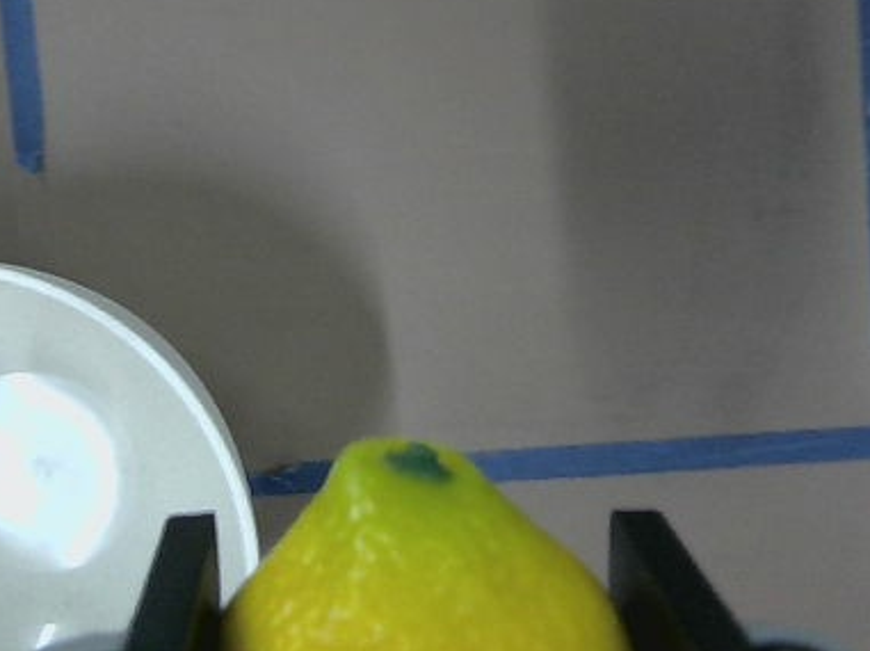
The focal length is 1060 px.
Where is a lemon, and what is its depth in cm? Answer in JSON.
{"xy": [412, 608], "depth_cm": 12.3}
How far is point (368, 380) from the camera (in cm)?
31.3
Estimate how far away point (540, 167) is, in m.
0.304
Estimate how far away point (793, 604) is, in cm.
31.1
